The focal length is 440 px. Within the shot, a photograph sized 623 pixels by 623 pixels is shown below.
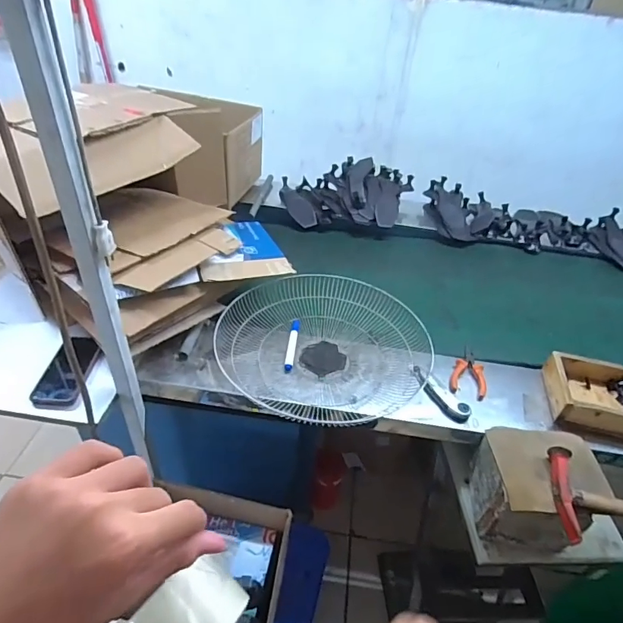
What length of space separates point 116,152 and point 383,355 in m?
0.750

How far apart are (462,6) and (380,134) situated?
0.580 m

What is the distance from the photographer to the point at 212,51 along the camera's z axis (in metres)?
2.047

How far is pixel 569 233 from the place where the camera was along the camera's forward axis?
143.8 cm

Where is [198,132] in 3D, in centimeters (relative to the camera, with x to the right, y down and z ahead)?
(-29.8, -47.5, 117.5)

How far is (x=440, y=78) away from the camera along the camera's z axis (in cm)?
197.9

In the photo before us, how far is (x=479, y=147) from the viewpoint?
2.135 m

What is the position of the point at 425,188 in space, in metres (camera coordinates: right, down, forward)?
(0.390, -0.420, 1.512)

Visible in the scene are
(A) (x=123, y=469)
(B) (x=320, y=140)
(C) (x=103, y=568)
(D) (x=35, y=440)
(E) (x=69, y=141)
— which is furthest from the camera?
(B) (x=320, y=140)

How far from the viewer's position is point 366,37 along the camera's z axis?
1.940 m

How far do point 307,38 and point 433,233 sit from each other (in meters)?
1.214

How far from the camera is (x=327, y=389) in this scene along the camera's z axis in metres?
0.883

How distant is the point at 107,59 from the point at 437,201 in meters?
1.698

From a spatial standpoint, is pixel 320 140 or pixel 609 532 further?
pixel 320 140

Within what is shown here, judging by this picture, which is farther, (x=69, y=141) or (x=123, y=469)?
(x=69, y=141)

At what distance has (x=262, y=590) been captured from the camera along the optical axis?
31.25 inches

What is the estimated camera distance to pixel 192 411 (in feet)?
3.589

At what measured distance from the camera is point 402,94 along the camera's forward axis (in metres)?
2.016

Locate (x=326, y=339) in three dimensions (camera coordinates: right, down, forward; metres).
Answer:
(0.032, 0.062, 0.980)

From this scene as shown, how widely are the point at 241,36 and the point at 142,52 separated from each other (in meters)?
0.464

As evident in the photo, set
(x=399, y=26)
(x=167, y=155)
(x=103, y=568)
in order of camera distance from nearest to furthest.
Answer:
(x=103, y=568) < (x=167, y=155) < (x=399, y=26)

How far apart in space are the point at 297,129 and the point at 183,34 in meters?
0.650

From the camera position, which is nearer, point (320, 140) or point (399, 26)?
point (399, 26)
